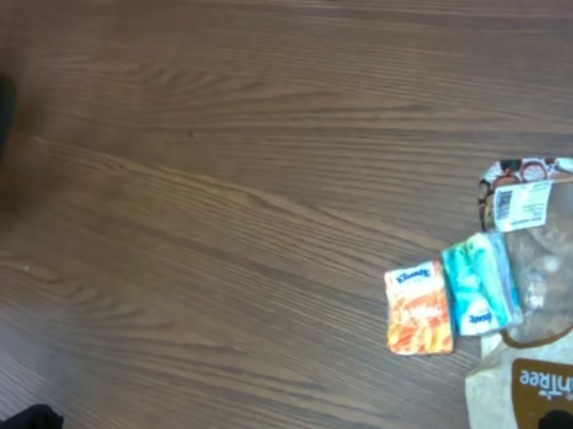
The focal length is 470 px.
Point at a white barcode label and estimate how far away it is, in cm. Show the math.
Pixel: (522, 198)
Edges: (494, 210), (547, 203)
Size in the image = √((547 − 494)² + (210 − 203)²) = 53 px
True size ≈ 4.3 cm
Depth = focal length × true size / size in the image = 470 × 4.3 / 53 = 38.1 cm
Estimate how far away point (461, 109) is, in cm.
43.5
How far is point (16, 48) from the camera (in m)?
0.69
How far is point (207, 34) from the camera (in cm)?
56.0
